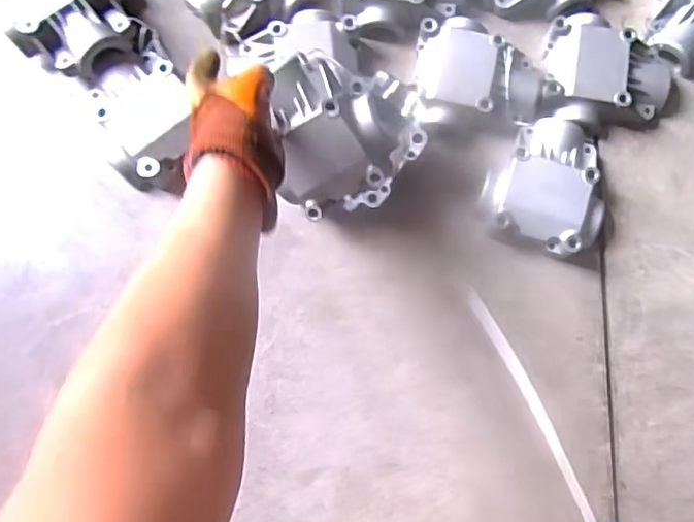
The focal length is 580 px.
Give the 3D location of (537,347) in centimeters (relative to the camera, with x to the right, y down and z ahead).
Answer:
(20.9, 9.4, 60.5)

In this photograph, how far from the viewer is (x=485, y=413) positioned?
2.030ft

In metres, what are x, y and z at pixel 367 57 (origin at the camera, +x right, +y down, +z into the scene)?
(0.027, -0.240, 0.685)

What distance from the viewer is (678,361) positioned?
59.2 centimetres

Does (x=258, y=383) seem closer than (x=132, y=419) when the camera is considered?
No

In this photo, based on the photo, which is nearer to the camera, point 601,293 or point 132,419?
point 132,419

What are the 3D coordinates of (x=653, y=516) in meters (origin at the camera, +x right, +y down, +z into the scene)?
(0.315, 0.262, 0.555)

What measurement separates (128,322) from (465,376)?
0.428 m

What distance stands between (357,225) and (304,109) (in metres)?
0.136

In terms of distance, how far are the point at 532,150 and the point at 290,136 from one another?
0.860ft

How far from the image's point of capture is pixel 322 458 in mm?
603

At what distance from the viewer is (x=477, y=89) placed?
628mm

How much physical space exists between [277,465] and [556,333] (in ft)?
1.067

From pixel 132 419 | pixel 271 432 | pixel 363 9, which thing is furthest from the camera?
pixel 363 9

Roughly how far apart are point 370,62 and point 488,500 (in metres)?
0.517

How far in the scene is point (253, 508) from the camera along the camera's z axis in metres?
0.595

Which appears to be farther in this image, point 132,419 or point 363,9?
point 363,9

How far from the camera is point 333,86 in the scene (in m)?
0.578

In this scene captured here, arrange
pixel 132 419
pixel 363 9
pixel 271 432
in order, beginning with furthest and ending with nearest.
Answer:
pixel 363 9, pixel 271 432, pixel 132 419

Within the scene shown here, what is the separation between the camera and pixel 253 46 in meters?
0.684

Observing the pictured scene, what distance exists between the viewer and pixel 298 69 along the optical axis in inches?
22.61

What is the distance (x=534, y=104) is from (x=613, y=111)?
8.8 cm

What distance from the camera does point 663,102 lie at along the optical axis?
63.9 cm
